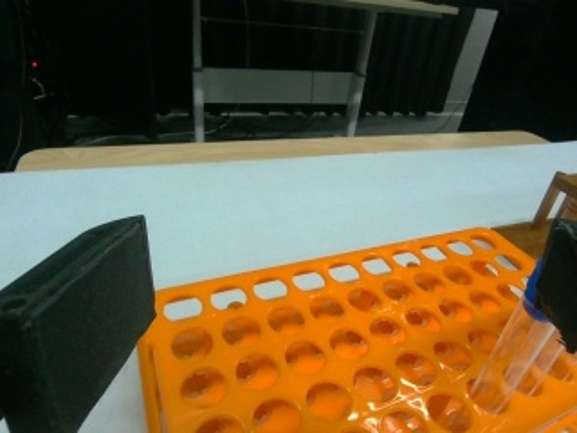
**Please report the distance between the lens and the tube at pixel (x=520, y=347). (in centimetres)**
Approx. 14.6 centimetres

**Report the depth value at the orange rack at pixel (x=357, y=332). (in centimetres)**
Approx. 19.0 centimetres

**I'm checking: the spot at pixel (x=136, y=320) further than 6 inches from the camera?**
No

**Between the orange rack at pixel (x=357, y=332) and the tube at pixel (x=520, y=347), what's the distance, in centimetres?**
Approx. 7.1 centimetres

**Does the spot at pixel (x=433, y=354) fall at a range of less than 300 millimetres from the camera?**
Yes

